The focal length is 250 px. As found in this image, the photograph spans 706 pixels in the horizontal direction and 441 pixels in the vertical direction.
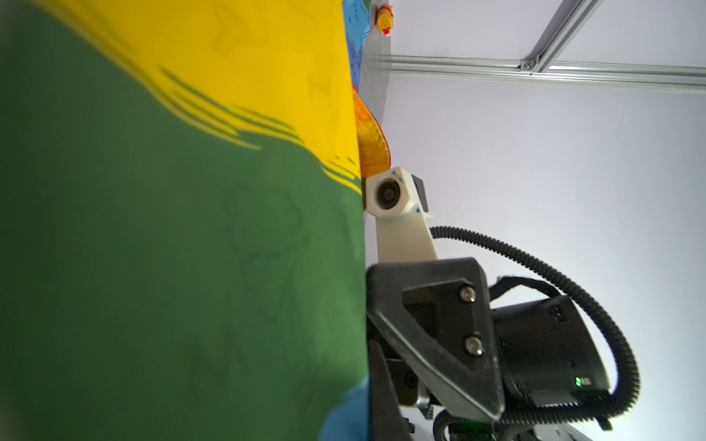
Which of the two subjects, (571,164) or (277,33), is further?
(571,164)

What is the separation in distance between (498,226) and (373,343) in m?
0.684

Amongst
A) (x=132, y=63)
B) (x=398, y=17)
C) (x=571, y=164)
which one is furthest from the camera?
(x=571, y=164)

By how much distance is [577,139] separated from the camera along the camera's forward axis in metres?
0.650

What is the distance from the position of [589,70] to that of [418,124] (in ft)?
1.444

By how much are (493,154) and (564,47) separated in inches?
10.03

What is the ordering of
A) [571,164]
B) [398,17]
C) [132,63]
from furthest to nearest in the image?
1. [571,164]
2. [398,17]
3. [132,63]

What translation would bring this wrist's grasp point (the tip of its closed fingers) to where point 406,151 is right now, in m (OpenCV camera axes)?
(0.144, -0.224, 0.612)

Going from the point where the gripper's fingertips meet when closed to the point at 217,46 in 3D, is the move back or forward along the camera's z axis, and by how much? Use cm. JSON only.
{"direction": "back", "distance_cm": 3.8}

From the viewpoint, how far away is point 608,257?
61.8cm

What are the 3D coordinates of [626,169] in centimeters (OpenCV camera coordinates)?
(68.4, -11.0, 62.8)

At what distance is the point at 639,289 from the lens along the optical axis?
1.976 ft

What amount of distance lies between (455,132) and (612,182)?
40.6 centimetres

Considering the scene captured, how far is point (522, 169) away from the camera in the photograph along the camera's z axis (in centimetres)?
66.3

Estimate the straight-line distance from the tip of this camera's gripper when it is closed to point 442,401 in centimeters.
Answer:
4.4

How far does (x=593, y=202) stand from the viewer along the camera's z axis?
633 millimetres

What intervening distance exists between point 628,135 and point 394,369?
88.3 centimetres

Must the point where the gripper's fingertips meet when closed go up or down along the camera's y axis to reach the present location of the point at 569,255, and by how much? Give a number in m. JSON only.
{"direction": "down", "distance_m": 0.042}

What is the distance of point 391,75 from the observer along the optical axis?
2.370 ft

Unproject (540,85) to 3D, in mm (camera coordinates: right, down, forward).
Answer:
(501, -332, 674)

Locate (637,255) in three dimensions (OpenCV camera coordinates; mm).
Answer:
(693, 91, 611)

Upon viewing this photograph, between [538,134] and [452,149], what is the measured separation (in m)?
0.224

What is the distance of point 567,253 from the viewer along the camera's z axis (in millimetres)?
633

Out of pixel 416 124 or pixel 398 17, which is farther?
pixel 416 124

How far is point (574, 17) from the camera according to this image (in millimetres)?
495

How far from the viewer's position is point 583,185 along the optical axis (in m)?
0.640
